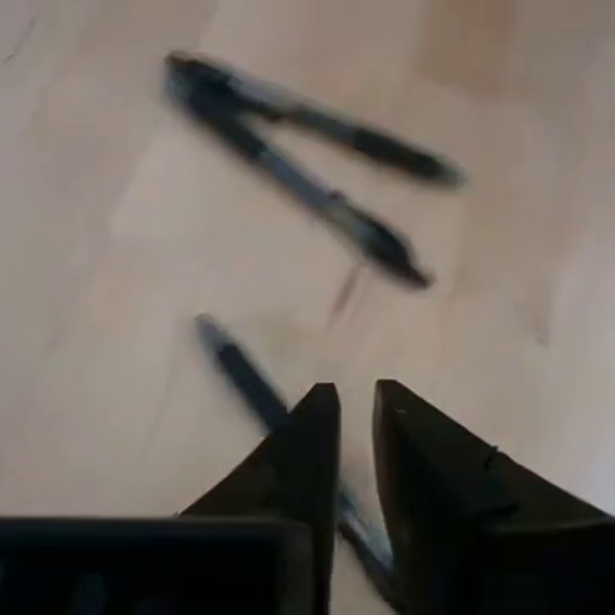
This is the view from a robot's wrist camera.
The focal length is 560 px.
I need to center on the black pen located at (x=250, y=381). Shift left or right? left
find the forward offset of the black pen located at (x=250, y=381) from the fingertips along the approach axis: 3.5 inches
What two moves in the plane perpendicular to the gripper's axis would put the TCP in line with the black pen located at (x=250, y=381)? left by 1.0 inches, down by 1.5 inches
